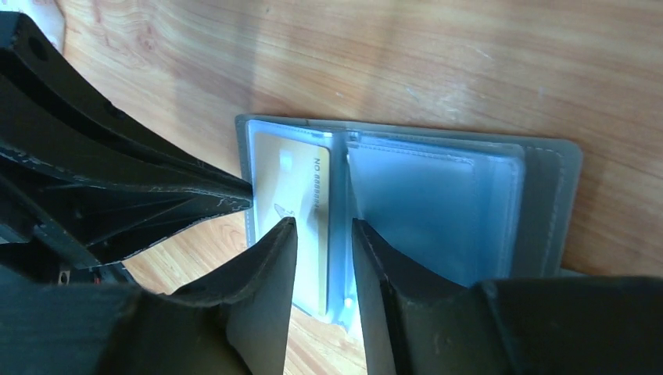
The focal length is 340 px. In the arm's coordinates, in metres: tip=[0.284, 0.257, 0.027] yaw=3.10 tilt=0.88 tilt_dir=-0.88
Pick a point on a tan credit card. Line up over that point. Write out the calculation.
Tan credit card: at (291, 173)
Where the gripper would land: (319, 224)
Gap right in the picture ≈ -0.018 m
Gap up in the picture ≈ 0.020 m
Picture right, in the arm's axes = (cos(yaw), sin(yaw)) = (cos(3.10), sin(3.10)) = (-0.999, 0.042)
Picture up, in the arm's axes = (-sin(yaw), cos(yaw)) = (-0.042, -0.999)
Move = gap right × picture right + gap up × picture up = -0.018 × (-0.999, 0.042) + 0.020 × (-0.042, -0.999) = (0.017, -0.021) m
New position = tip + move = (0.284, 0.257) + (0.017, -0.021) = (0.301, 0.236) m
Length of the move = √(0.017² + (-0.021)²) = 0.027 m
Already lined up (within 0.02 m)? 0.027 ≥ 0.02, so no
